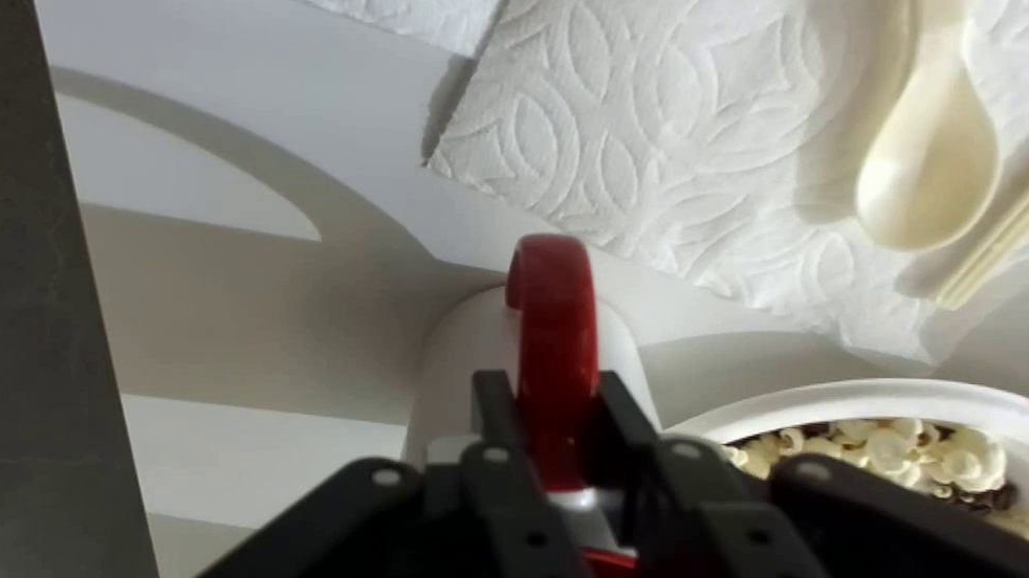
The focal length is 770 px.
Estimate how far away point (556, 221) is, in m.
0.226
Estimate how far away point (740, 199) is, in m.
0.217
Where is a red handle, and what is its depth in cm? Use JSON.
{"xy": [548, 291], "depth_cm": 16.0}
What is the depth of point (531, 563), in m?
0.093
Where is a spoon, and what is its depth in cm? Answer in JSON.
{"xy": [931, 162], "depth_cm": 20.5}
